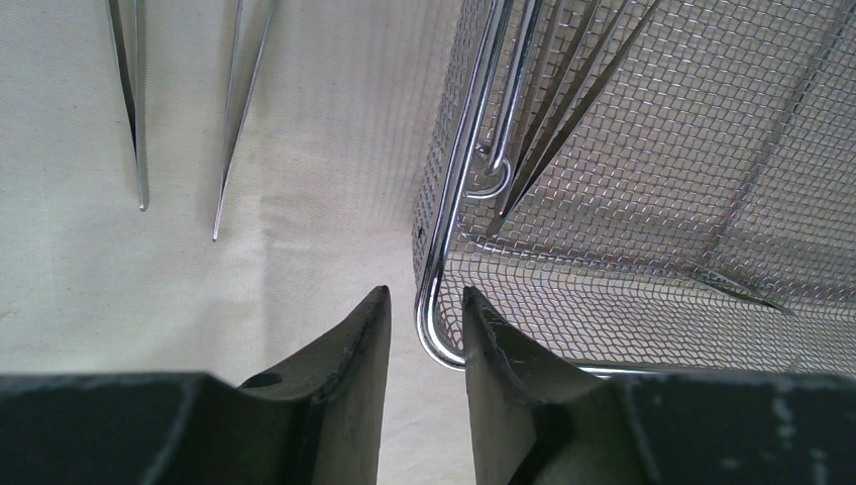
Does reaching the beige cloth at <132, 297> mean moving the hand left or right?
Easy: left.
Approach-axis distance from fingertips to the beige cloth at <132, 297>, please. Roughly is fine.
The beige cloth at <132, 297> is 26 millimeters ahead.
